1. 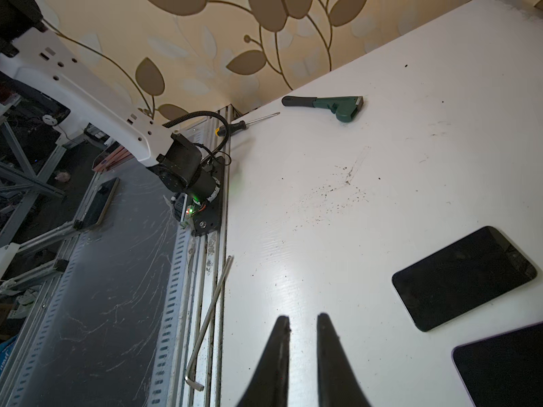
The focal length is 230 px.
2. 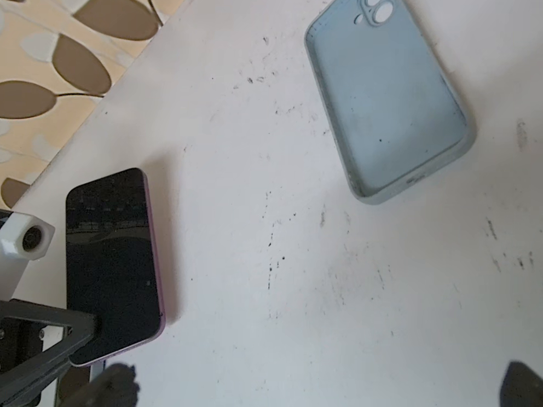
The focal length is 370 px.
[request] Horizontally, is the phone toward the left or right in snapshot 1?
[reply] right
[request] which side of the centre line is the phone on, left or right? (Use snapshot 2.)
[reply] left
